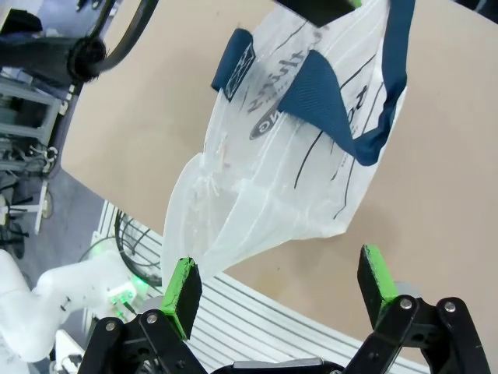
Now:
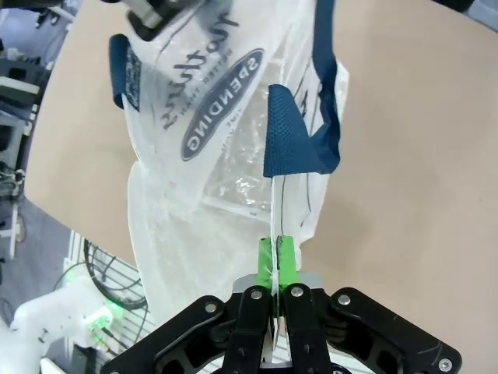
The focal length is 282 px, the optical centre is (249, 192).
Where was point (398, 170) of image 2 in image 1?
[431, 164]
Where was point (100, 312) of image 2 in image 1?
[124, 287]
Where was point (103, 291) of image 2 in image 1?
[129, 266]
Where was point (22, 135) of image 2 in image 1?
[58, 114]
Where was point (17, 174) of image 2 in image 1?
[49, 152]
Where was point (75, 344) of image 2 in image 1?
[93, 317]
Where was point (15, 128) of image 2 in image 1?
[51, 106]
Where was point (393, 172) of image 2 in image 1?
[426, 166]
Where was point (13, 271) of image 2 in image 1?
[36, 246]
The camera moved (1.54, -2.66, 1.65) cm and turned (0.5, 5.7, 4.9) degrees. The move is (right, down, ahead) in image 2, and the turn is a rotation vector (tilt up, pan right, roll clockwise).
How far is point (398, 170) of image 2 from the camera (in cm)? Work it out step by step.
In image 1: (431, 164)
Lens distortion: too large to triangulate
Estimated depth ≈ 35.4 cm
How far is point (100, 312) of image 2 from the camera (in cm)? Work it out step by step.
In image 1: (124, 287)
Lens distortion: too large to triangulate
Estimated depth ≈ 62.2 cm
